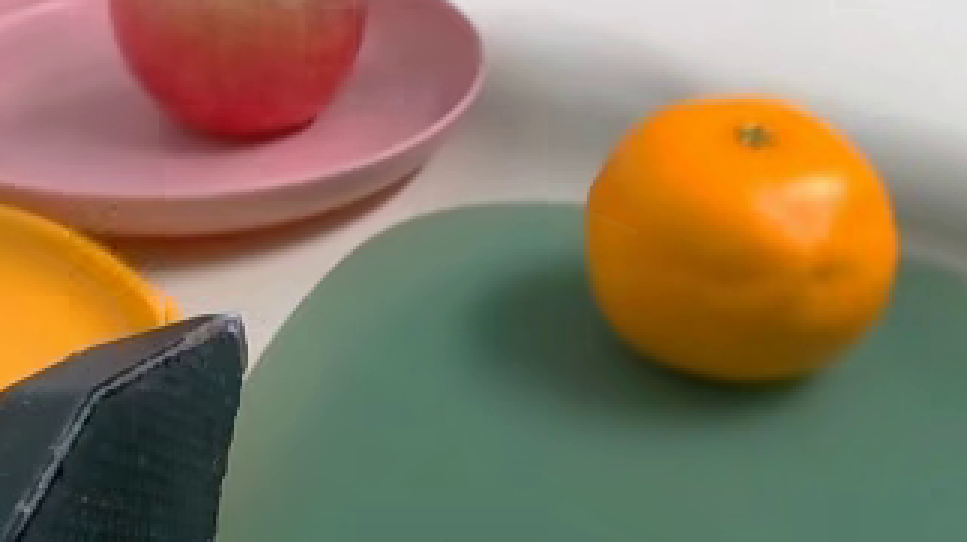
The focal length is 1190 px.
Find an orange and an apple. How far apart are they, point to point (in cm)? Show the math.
Orange: at (743, 241), depth ≈ 26.5 cm
Apple: at (238, 16), depth ≈ 33.1 cm
Difference across the image ≈ 14.5 cm
Depth difference = 33.1 - 26.5 = 6.6 cm
Distance = √(difference across the image² + depth difference²) = √(14.5² + 6.6²) = 15.9 cm
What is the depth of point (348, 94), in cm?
39.5
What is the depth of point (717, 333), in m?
0.27
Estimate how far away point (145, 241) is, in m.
0.33
